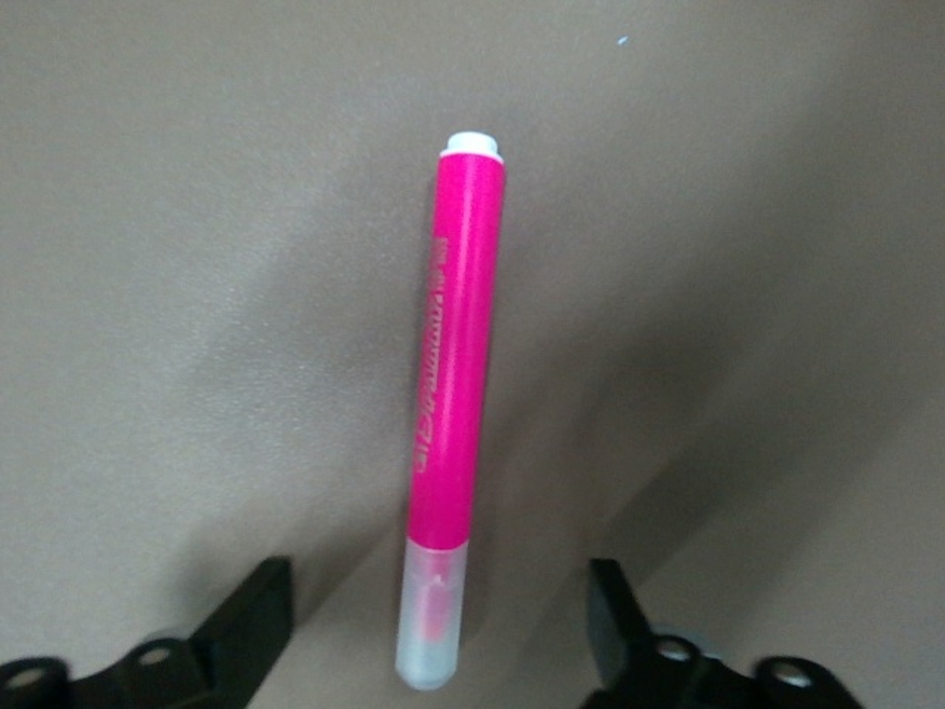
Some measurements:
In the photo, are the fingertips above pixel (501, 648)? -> yes
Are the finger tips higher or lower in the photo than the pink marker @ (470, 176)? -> lower
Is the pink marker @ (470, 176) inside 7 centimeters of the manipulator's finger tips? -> no
